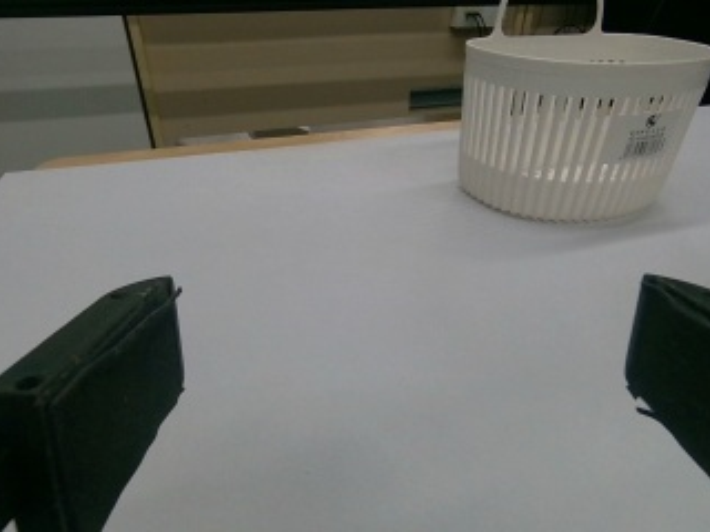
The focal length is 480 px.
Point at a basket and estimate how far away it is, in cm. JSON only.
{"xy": [580, 103], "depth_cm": 27.3}
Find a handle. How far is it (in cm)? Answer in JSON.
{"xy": [498, 29], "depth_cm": 33.9}
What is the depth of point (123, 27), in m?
1.201
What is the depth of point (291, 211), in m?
0.337
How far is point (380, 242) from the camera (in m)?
0.300
